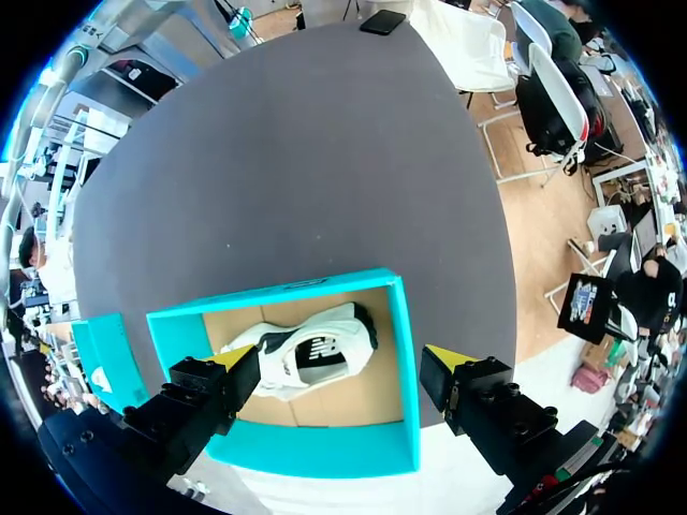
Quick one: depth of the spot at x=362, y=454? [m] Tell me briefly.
The spot at x=362, y=454 appears at a camera distance of 0.272 m.

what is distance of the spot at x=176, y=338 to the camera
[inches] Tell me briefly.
The distance between the lens and the spot at x=176, y=338 is 11.8 in.

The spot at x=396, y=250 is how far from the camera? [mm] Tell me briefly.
The range from the camera to the spot at x=396, y=250 is 345 mm.

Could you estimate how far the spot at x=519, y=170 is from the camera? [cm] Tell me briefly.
Relative to the camera, the spot at x=519, y=170 sits at a depth of 98.4 cm.

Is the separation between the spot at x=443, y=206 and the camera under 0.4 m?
Yes

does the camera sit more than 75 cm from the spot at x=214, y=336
No

